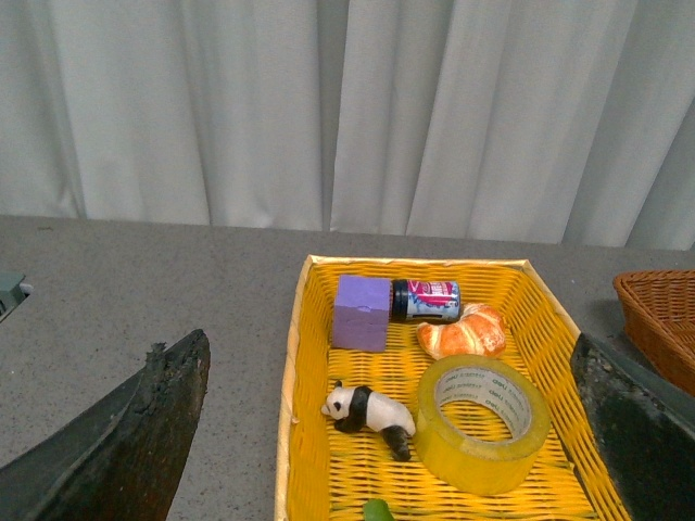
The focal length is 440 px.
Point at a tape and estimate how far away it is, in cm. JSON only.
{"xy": [471, 453], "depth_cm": 32.7}
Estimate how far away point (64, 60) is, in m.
0.571
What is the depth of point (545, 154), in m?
0.639
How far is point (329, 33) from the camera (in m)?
0.565
